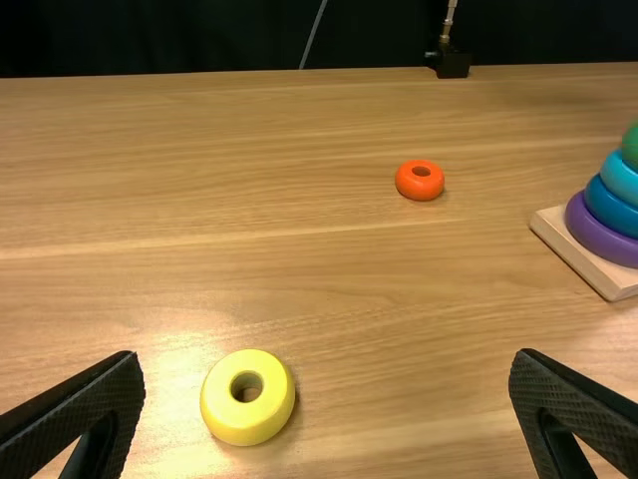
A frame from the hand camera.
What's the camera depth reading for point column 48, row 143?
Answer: 0.405 metres
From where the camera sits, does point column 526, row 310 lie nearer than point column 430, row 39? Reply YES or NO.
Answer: YES
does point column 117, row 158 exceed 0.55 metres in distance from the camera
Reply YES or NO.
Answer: NO
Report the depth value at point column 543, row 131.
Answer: 0.451 metres
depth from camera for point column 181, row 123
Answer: 0.441 metres
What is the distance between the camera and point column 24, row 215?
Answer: 0.320 metres
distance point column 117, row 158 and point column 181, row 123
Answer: 0.088 metres
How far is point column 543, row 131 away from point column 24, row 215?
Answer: 0.532 metres
